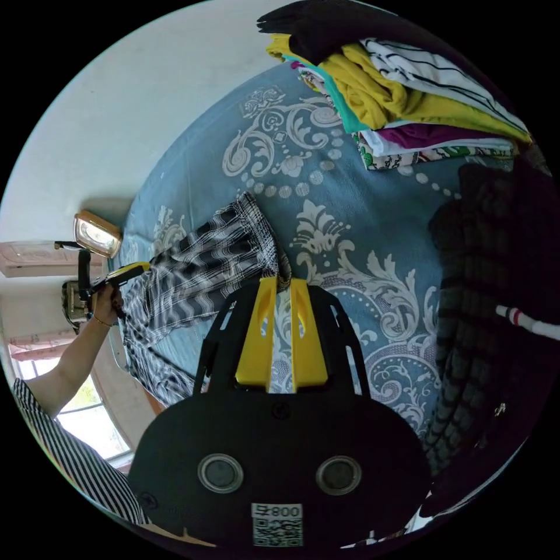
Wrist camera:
Along the camera's viewing axis, the pants at [210, 268] are 228 mm out.
distance from the point at [365, 246] to the pants at [210, 268] is roughly 205 mm
As the crow flies, the point at [302, 362] to the point at [331, 202] is 162 mm.
The picture puts the point at [365, 246] at a depth of 149 mm.
Between the point at [302, 362] and the point at [239, 168], the nearer to the camera turns out to be the point at [302, 362].
